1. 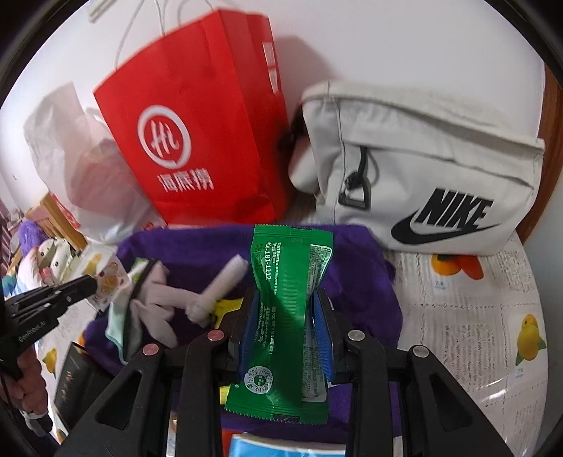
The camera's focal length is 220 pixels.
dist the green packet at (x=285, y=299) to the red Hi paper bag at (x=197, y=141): 18.8 centimeters
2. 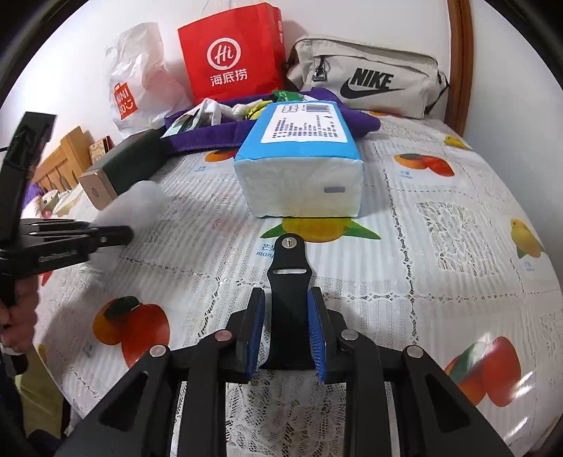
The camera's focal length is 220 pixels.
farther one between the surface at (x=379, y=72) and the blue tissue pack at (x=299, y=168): The surface at (x=379, y=72)
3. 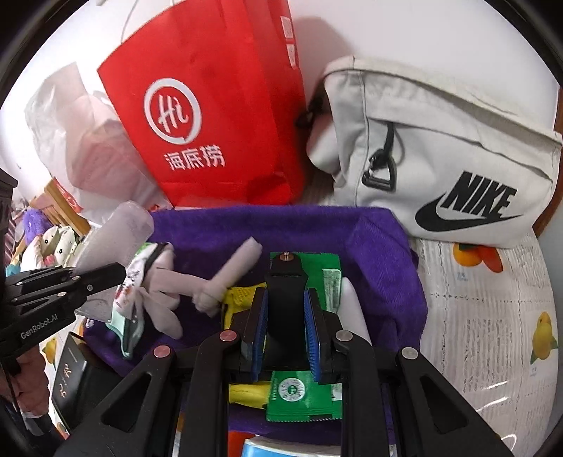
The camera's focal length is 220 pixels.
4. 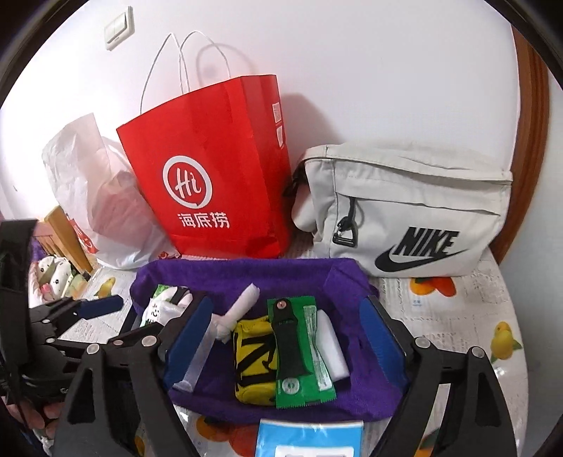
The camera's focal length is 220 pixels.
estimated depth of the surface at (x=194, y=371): 19.5 centimeters
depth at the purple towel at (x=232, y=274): 31.9 centimeters
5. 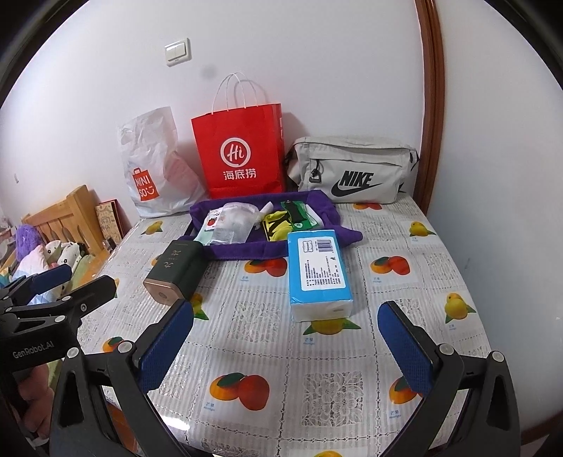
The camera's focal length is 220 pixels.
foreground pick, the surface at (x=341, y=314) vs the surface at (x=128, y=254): The surface at (x=341, y=314)
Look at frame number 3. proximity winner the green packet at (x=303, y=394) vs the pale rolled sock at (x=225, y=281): The green packet
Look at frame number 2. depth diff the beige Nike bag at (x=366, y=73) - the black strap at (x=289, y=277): 19.4 centimeters
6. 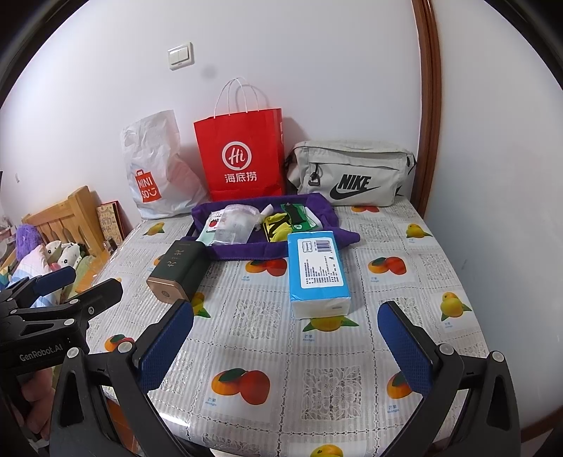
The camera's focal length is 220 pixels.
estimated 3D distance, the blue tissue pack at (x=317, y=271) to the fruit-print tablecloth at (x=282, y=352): 13.6 centimeters
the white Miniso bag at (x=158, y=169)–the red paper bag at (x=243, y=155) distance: 24.1 centimeters
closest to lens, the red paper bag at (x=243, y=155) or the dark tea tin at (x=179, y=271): The dark tea tin
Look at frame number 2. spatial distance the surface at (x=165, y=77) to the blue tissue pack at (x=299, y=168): 53.1 centimeters
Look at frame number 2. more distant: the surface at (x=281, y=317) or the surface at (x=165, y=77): The surface at (x=165, y=77)
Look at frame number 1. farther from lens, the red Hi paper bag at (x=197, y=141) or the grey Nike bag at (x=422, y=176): The red Hi paper bag
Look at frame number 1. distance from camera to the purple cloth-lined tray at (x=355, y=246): 19.9 centimeters
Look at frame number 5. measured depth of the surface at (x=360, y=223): 51.1 centimeters
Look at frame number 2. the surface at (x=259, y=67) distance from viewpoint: 36.4 centimeters
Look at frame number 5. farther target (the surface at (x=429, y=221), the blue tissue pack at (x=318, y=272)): The surface at (x=429, y=221)
